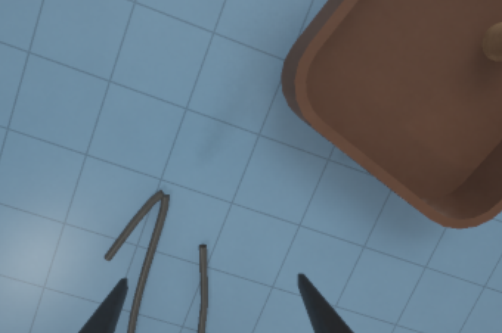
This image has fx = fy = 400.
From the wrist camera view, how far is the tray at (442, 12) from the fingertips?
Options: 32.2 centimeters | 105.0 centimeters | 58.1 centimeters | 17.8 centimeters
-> 17.8 centimeters
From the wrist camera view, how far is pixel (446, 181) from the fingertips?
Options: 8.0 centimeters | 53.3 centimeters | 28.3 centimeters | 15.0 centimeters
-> 15.0 centimeters
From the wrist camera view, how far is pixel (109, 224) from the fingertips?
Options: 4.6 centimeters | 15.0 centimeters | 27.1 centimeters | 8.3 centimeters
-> 8.3 centimeters
